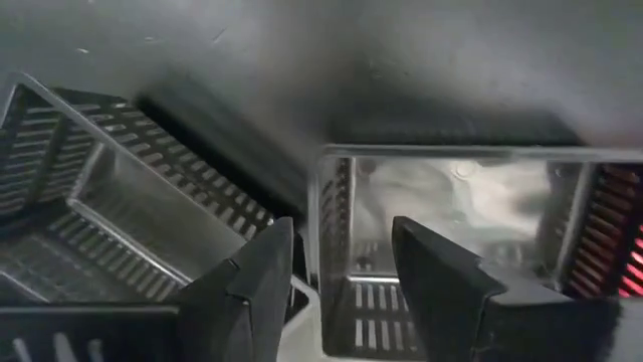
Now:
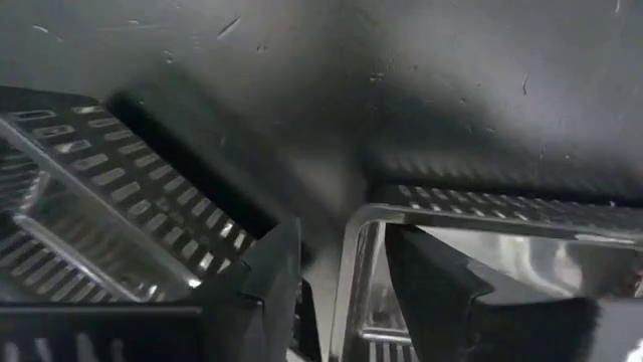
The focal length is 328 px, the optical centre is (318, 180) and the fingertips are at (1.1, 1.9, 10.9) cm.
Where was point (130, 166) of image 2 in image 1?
[153, 143]
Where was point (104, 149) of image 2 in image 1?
[135, 131]
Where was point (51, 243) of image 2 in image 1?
[96, 221]
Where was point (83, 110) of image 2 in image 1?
[118, 105]
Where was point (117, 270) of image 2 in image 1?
[150, 241]
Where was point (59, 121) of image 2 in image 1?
[103, 111]
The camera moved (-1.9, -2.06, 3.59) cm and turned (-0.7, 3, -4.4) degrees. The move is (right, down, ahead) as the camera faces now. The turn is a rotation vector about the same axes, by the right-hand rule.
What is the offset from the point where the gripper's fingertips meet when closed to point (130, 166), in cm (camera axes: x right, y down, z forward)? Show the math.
Same point in image 1: (153, 143)
Lens distortion: small
Corrected for the turn = (153, 143) rotated by (0.7, -3, 4.4) degrees = (134, 124)
Disparity in y = 124 - 166 = -42 px
Pixels from centre = 124 - 180 = -56 px
Depth = (focal length * move down - pixels from centre * move ahead) / disparity = (328 * (-2.06) - (-56) * 3.59) / (-42) = (-675.68 - (-201.04)) / (-42) = -474.64 / (-42) = 11.3 cm
Right of the camera = (x - centre x) * depth / focal length = (130 - 318) * 11.3 / 328 = -6.5 cm
Down from the camera = (y - centre y) * depth / focal length = (166 - 180) * 11.3 / 328 = -0.5 cm
Offset = (right, down, depth) - fingertips = (-6.5, -0.5, 11.3) - (1.1, 1.9, 10.9) = (-7.6, -2.4, 0.4) cm
Would the fingertips close on that exact spot? no
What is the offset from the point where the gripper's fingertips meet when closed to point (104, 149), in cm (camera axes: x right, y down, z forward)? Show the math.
Same point in image 1: (135, 131)
Lens distortion: small
Corrected for the turn = (135, 131) rotated by (0.7, -3, 4.4) degrees = (116, 110)
Disparity in y = 110 - 149 = -39 px
Pixels from centre = 110 - 180 = -70 px
Depth = (focal length * move down - pixels from centre * move ahead) / disparity = (328 * (-2.06) - (-70) * 3.59) / (-39) = (-675.68 - (-251.3)) / (-39) = -424.38 / (-39) = 10.9 cm
Right of the camera = (x - centre x) * depth / focal length = (104 - 318) * 10.9 / 328 = -7.1 cm
Down from the camera = (y - centre y) * depth / focal length = (149 - 180) * 10.9 / 328 = -1.0 cm
Offset = (right, down, depth) - fingertips = (-7.1, -1.0, 10.9) - (1.1, 1.9, 10.9) = (-8.2, -2.9, 0.0) cm
Would the fingertips close on that exact spot? no
